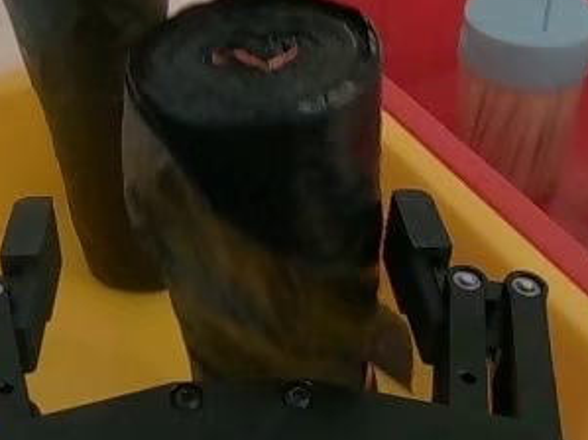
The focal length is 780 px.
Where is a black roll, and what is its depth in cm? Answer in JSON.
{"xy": [252, 110], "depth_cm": 13.0}
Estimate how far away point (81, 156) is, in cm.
27.7
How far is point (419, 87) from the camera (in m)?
0.397
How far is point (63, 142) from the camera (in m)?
0.277
